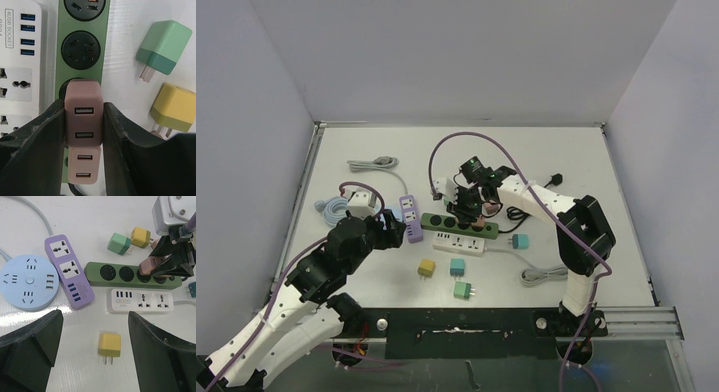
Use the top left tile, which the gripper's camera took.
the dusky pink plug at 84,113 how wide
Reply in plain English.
It measures about 2.5 cm.

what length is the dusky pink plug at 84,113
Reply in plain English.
5.1 cm.

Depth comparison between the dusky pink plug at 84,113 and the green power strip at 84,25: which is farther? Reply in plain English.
Looks like the green power strip.

